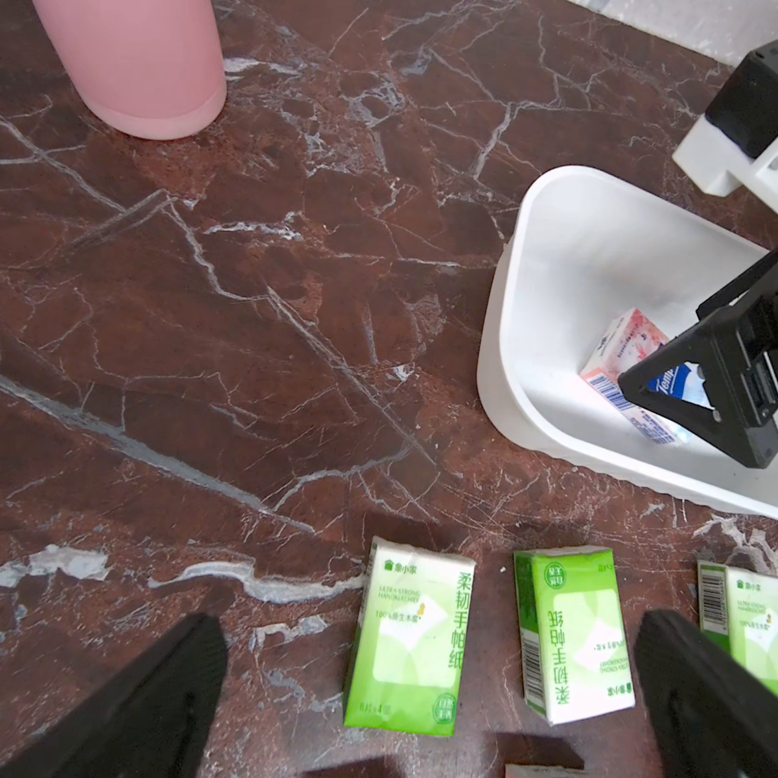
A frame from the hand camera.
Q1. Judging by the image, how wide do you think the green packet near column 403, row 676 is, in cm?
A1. Around 5.2 centimetres, I'd say.

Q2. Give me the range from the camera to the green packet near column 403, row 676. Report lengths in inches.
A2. Approximately 7.8 inches.

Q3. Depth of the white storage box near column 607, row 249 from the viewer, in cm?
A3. About 30.2 centimetres from the camera.

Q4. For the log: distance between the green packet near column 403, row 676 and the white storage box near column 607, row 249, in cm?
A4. Somewhere around 27.2 centimetres.

